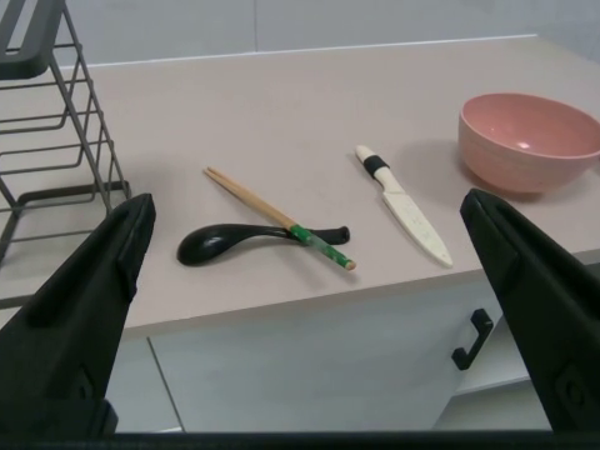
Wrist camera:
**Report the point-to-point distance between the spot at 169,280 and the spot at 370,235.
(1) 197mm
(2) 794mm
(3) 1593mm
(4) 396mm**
1

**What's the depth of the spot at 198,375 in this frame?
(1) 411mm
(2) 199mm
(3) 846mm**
1

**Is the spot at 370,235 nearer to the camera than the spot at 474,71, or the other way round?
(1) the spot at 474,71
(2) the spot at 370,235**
2

